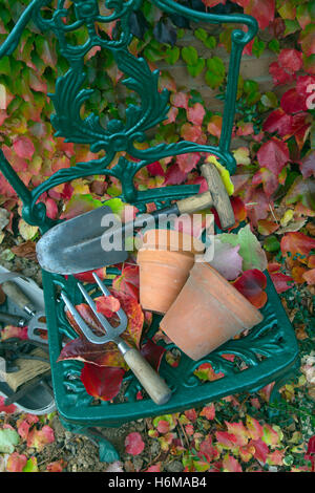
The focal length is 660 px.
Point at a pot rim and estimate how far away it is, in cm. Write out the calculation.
Pixel: (228, 290)
Endpoints: (194, 263), (258, 322)
Apparent size = sqrt((258 - 194)**2 + (322 - 263)**2) = 87 px
Real size ~ 12.5 cm
Depth = focal length * real size / apparent size = 660 * 12.5 / 87 = 94.8 cm
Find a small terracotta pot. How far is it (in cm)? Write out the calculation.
Pixel: (207, 313)
Endpoints: (173, 341), (236, 290)
Apparent size = sqrt((236 - 173)**2 + (341 - 290)**2) = 81 px
Real size ~ 11.9 cm
Depth = focal length * real size / apparent size = 660 * 11.9 / 81 = 97.0 cm
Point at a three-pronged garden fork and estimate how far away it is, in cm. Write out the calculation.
Pixel: (123, 346)
Endpoints: (78, 282), (167, 401)
Apparent size = sqrt((167 - 78)**2 + (401 - 282)**2) = 149 px
Real size ~ 21.9 cm
Depth = focal length * real size / apparent size = 660 * 21.9 / 149 = 97.0 cm
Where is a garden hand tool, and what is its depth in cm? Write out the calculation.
Pixel: (91, 235)
Endpoints: (39, 258), (226, 193)
Apparent size = sqrt((226 - 39)**2 + (258 - 193)**2) = 198 px
Real size ~ 34.1 cm
Depth = focal length * real size / apparent size = 660 * 34.1 / 198 = 113.7 cm
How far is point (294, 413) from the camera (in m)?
1.38
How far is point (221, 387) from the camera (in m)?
1.01
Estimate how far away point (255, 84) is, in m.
1.39
